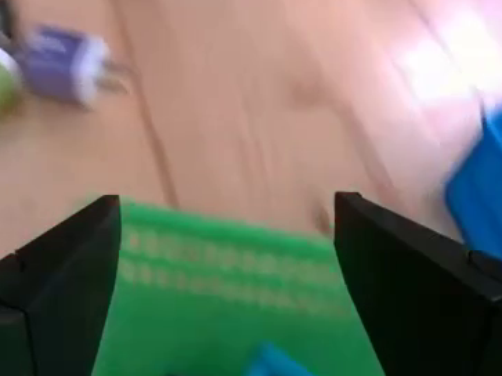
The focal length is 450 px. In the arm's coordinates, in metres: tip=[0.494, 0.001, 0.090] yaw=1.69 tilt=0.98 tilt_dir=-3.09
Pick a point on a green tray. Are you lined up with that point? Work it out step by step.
Green tray: pixel (231, 285)
Going straight down, the gripper lands at: (198, 315)
Gap right in the picture ~ 0.012 m
Gap up in the picture ~ 0.008 m
Picture right, in the arm's axes = (cos(yaw), sin(yaw)) = (cos(1.69), sin(1.69)) = (-0.119, 0.993)
Picture up, in the arm's axes = (-sin(yaw), cos(yaw)) = (-0.993, -0.119)
Move = gap right * picture right + gap up * picture up = 0.012 * (-0.119, 0.993) + 0.008 * (-0.993, -0.119) = (-0.009, 0.011) m
Target = tip + move = (0.494, 0.001) + (-0.009, 0.011) = (0.485, 0.012) m
Distance to move = sqrt((-0.009)**2 + 0.011**2) = 0.014 m
Lined up (within 0.02 m)? 0.014 < 0.02, so yes
